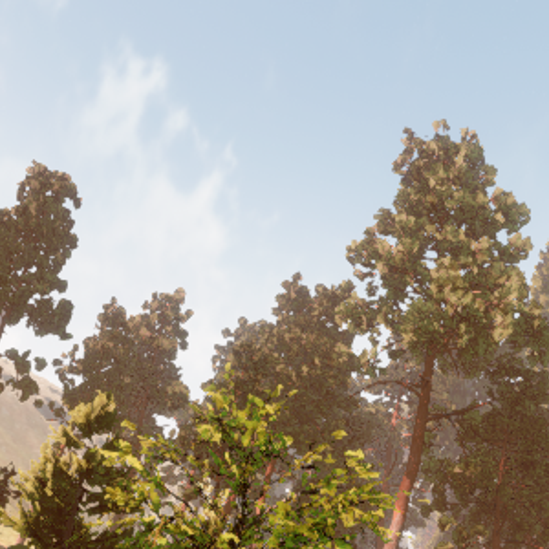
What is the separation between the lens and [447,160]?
2679 inches

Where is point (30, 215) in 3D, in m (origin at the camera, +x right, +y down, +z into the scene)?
(-20.52, -4.81, 47.28)

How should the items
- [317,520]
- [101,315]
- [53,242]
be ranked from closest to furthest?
[317,520] < [53,242] < [101,315]

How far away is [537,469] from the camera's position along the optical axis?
48543 mm

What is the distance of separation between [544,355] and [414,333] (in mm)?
12770

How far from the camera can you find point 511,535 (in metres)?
50.4

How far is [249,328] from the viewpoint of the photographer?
80114mm

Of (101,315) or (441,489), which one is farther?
(101,315)

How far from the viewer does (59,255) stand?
45.5 metres

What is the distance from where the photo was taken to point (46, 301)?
43339 mm

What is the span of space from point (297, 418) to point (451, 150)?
31.4 meters

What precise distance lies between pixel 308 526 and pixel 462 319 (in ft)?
127

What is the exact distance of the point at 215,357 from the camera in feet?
253

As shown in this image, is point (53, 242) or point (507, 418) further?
point (507, 418)

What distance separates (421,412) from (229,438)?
35.9 m

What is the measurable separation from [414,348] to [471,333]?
4734mm

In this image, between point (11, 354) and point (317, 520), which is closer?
point (317, 520)

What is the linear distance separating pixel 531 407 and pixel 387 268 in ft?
56.4

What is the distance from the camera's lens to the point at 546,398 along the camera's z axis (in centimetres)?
5502

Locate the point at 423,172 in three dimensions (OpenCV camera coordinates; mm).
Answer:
(13828, -9245, 62159)

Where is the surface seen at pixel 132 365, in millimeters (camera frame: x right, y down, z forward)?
(-13868, 8940, 54564)

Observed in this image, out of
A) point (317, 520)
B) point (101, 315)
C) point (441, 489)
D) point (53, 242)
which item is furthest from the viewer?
point (101, 315)

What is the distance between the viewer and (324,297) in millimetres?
64746
